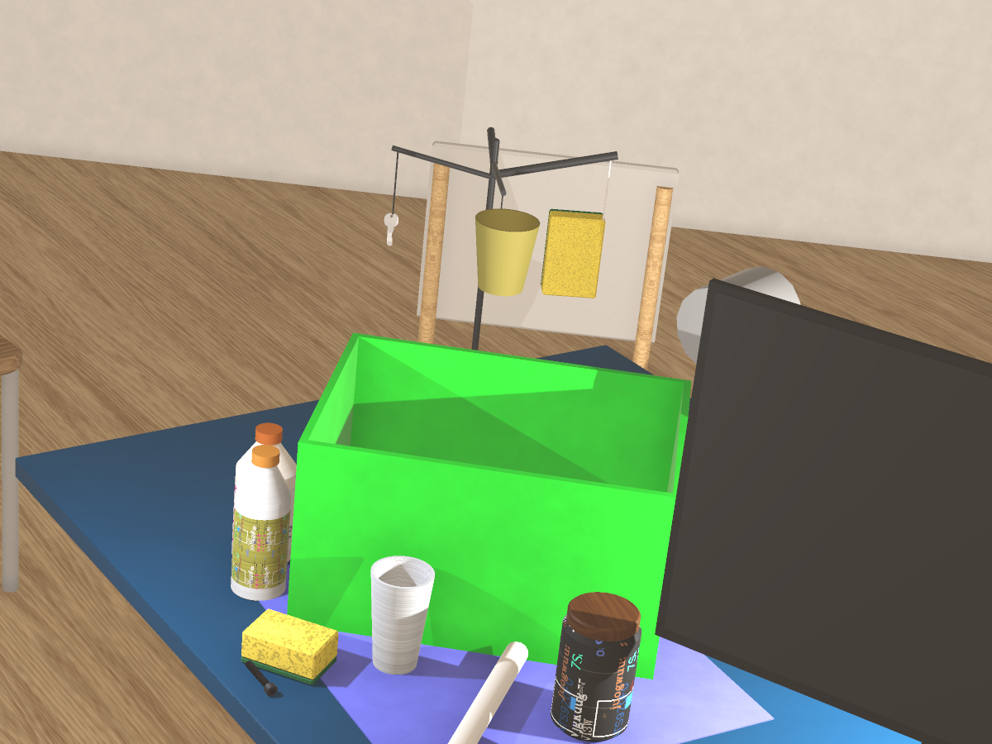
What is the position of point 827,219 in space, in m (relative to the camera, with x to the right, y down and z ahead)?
(0.935, -0.430, 5.601)

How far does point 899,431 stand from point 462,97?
12.725 feet

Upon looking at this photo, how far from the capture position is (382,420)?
236.9cm

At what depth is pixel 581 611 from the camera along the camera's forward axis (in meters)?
1.979

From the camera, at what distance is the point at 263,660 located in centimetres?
206.5

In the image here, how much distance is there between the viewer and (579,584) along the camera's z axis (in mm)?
2090

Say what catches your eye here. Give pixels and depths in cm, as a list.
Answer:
- bolt (261, 679): 204.1 cm

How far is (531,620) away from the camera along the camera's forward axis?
2.115m

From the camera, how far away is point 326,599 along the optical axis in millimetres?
2137

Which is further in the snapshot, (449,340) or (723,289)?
(449,340)

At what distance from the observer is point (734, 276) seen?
2.341m

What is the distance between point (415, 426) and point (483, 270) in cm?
20.7

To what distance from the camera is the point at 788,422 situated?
180.9 centimetres

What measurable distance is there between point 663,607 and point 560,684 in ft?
0.464

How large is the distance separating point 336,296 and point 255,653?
290.3cm

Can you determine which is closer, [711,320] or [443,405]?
[711,320]

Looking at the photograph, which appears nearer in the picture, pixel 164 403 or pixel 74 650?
pixel 74 650

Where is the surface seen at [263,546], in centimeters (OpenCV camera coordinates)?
(-25.3, 19.0, 216.4)
